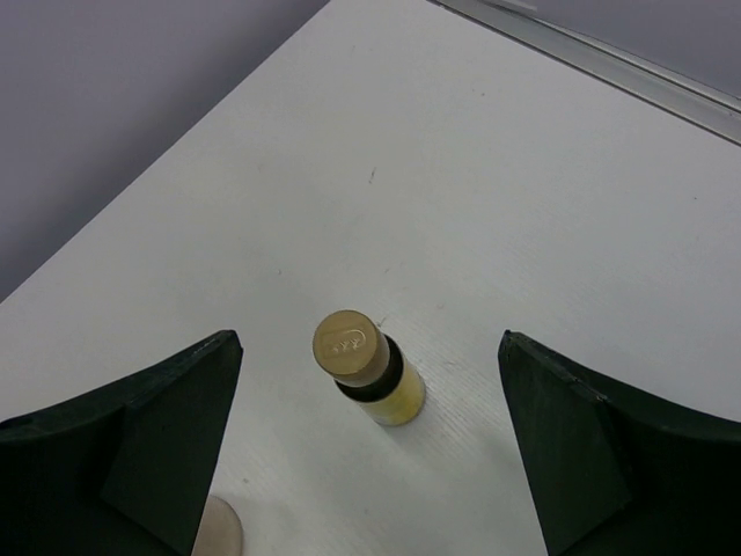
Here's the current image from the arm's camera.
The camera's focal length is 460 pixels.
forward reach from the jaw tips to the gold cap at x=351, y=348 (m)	0.016
